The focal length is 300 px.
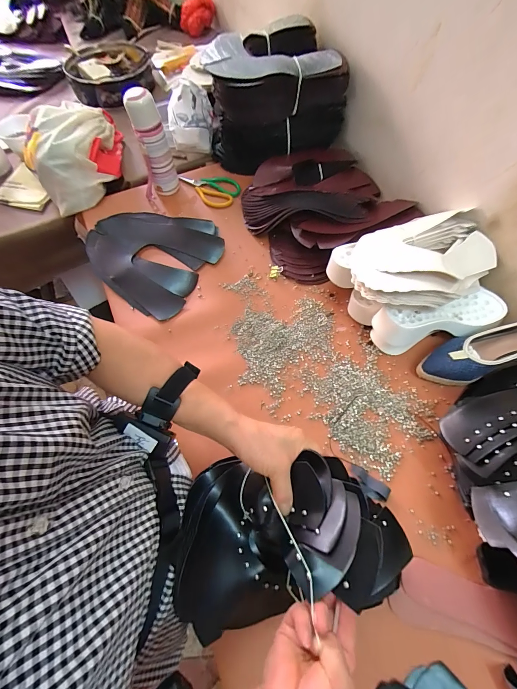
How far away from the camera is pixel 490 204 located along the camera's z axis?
20.49 inches

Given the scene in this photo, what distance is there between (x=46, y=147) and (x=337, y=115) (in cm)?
66.2

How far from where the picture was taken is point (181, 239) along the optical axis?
69.5cm

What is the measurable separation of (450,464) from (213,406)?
0.401 meters

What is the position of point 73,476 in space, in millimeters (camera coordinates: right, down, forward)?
(-161, 115, 264)

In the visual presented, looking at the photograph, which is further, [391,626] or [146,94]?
[146,94]

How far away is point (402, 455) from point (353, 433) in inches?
3.27

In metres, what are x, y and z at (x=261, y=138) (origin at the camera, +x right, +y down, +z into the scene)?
(0.007, -0.484, 0.715)

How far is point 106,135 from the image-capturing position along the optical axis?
2.530 feet

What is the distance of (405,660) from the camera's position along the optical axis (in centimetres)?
38.5

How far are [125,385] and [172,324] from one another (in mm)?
294

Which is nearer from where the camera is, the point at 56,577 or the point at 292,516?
the point at 56,577

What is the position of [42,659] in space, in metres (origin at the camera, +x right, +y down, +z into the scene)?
(-0.128, 0.186, 0.180)

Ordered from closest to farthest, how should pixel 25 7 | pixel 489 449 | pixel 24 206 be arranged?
pixel 489 449 → pixel 24 206 → pixel 25 7

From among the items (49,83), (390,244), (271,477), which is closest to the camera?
(271,477)

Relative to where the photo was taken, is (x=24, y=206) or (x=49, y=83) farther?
(x=49, y=83)

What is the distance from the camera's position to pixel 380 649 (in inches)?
15.29

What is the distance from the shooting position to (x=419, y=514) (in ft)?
1.485

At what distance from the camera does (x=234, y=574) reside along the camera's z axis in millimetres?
375

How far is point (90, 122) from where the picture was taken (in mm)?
716

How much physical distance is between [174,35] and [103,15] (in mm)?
275

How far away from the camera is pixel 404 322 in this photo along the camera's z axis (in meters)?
0.510

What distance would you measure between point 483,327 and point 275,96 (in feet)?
2.016
